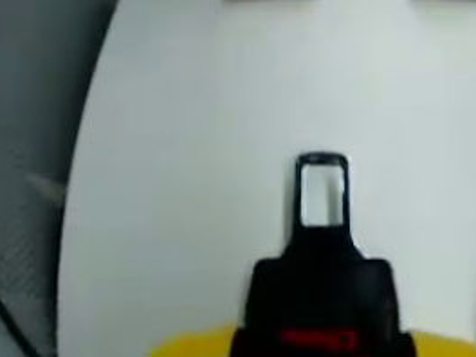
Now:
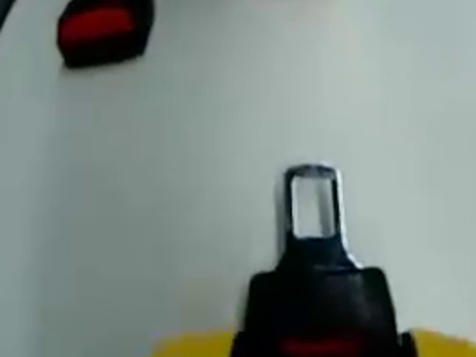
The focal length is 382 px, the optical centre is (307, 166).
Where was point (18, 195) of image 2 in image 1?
[197, 206]
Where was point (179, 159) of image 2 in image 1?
[421, 166]
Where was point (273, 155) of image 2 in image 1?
out of view
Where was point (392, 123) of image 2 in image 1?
out of view
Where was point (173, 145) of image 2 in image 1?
[411, 149]
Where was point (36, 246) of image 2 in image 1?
[238, 272]
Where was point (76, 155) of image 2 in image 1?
[283, 158]
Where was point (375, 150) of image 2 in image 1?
out of view
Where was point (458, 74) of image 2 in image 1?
out of view
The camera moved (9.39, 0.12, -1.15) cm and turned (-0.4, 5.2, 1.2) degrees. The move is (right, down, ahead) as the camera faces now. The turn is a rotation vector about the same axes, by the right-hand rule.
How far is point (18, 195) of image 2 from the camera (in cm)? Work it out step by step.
Match in image 1: (197, 206)
Lens distortion: too large to triangulate
Depth by eye ≈ 15.9 cm
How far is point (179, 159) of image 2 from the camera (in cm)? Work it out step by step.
Match in image 1: (421, 166)
Lens distortion: too large to triangulate
Depth by eye ≈ 17.2 cm
